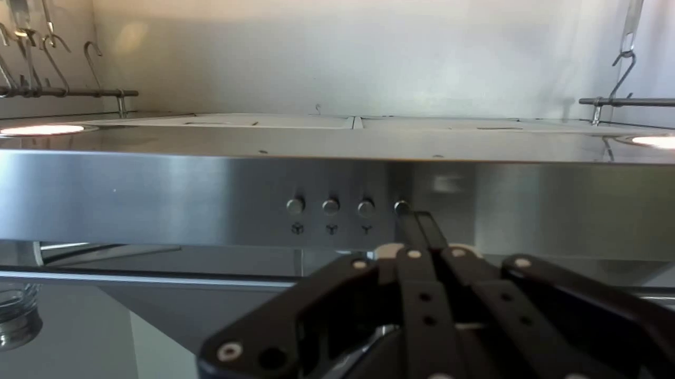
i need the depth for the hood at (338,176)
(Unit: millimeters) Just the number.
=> 189
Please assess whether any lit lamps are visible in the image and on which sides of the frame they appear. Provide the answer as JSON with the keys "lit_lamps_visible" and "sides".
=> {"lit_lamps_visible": true, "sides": ["left", "right"]}
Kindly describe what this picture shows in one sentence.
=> The picture shows a black gripper reaching toward a row of small round buttons on the front of a stainless steel range hood, with metal hooks hanging from rails on either side.
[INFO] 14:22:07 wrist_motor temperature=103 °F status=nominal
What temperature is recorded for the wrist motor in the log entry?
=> The recorded wrist motor temperature is 103 °F.
